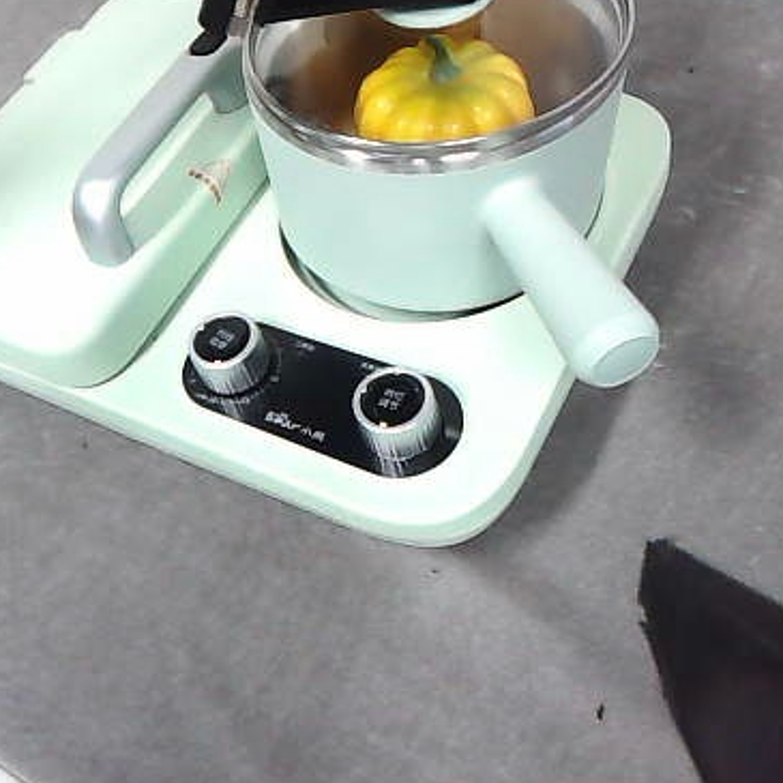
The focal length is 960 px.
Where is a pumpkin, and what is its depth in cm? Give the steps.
Location: (440, 89)
Edge pixels: (361, 87), (528, 87)
Size in the image = 528 - 361 = 167 px
Real size ~ 7.5 cm
Depth = focal length * real size / size in the image = 960 * 7.5 / 167 = 43.1 cm
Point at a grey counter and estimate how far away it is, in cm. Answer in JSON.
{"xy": [779, 155], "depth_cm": 50.2}
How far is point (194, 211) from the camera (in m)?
0.469
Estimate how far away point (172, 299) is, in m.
0.466
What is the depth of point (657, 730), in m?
0.356
